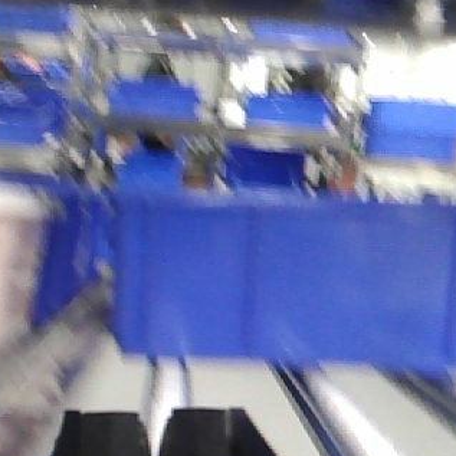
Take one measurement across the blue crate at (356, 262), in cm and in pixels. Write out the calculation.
Actual size ≈ 14.9 cm
Opposite edges: (351, 360), (360, 205)
Apparent size = √((360 - 351)² + (360 - 205)²) = 155 px
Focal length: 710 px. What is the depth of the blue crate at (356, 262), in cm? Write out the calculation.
Depth = focal length × actual size / apparent size = 710 × 14.9 / 155 = 68.3 cm
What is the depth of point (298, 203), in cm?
66.3
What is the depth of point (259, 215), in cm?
66.5
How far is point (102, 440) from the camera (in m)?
0.106
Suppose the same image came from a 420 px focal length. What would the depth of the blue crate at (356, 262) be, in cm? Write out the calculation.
Depth = focal length × actual size / apparent size = 420 × 14.9 / 155 = 40.4 cm
